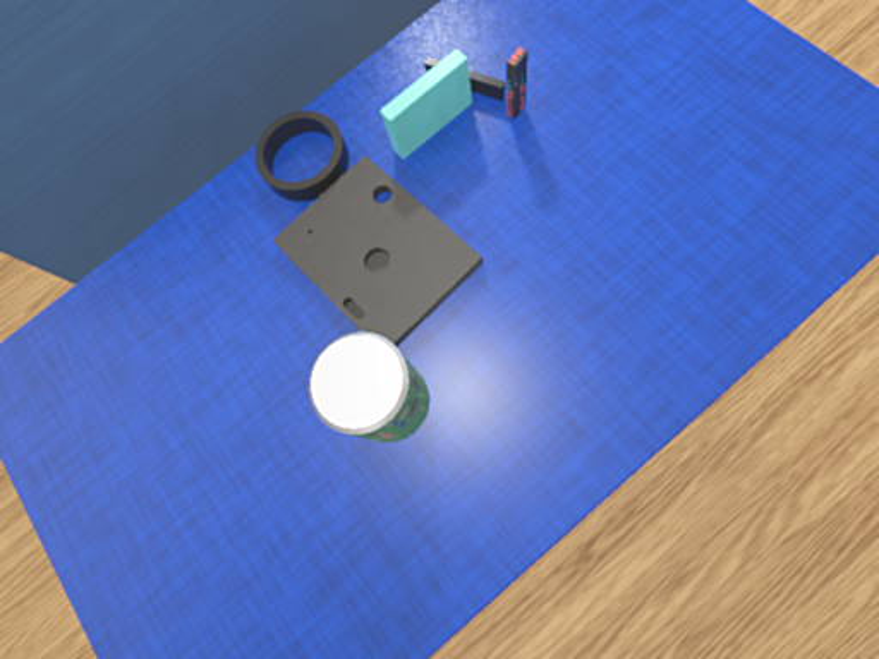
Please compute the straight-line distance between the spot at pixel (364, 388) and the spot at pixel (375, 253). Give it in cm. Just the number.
18.8
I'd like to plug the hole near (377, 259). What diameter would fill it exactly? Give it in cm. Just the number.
2.6
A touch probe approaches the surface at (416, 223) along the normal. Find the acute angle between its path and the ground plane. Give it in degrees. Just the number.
90
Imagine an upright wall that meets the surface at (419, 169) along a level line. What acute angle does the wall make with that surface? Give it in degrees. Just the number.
90
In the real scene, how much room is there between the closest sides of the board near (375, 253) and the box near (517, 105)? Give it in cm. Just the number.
13.5
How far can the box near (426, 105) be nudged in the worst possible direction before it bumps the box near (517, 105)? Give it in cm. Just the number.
4.1
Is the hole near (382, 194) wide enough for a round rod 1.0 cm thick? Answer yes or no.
Yes
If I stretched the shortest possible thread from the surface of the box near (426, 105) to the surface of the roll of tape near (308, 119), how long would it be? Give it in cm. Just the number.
4.9
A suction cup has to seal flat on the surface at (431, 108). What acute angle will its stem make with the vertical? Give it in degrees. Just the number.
90
